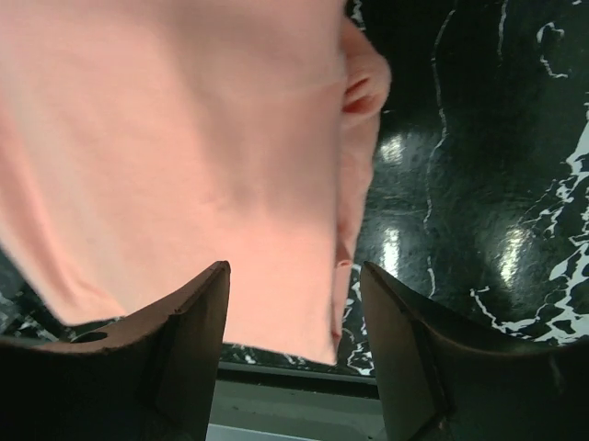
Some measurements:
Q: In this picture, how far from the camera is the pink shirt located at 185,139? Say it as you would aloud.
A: sixteen centimetres
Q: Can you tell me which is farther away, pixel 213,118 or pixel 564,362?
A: pixel 213,118
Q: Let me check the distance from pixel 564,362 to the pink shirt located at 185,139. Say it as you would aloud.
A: fifteen centimetres
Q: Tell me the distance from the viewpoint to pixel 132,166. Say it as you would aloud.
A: seventeen centimetres
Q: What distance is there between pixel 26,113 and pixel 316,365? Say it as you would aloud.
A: twenty-seven centimetres
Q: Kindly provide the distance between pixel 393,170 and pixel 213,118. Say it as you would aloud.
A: nine centimetres
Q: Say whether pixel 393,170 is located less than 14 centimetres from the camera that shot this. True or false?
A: false
